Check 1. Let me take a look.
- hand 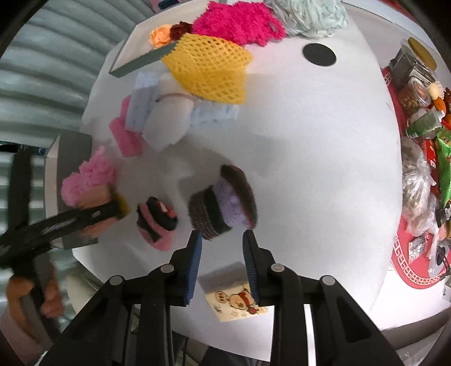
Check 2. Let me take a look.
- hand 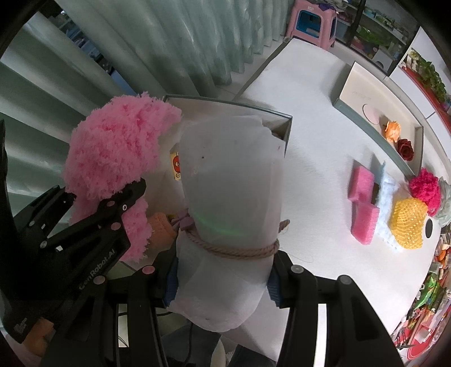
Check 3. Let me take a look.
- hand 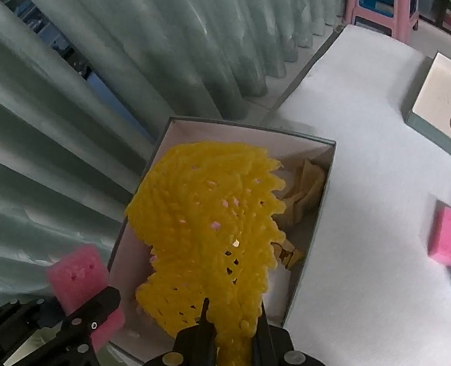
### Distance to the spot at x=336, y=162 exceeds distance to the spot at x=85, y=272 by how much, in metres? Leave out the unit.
0.158

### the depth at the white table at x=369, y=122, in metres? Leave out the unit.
0.369

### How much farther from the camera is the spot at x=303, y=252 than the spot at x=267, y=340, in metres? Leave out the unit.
0.232

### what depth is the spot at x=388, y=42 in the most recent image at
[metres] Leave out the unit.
0.446

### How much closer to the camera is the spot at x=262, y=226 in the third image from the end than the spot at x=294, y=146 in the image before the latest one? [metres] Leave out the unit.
0.108

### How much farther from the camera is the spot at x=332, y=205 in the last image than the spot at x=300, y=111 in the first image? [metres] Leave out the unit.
0.153

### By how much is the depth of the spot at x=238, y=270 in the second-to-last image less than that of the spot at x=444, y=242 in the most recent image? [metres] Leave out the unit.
0.170

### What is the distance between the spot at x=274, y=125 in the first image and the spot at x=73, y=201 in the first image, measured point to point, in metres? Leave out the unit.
0.377

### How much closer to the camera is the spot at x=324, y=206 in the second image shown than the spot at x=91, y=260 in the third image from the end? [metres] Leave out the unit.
0.074

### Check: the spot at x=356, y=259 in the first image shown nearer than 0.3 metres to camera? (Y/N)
Y

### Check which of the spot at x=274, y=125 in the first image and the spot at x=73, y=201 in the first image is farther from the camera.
spot at x=73, y=201 in the first image

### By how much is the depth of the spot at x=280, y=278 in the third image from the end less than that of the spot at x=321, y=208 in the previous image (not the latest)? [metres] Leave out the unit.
0.213

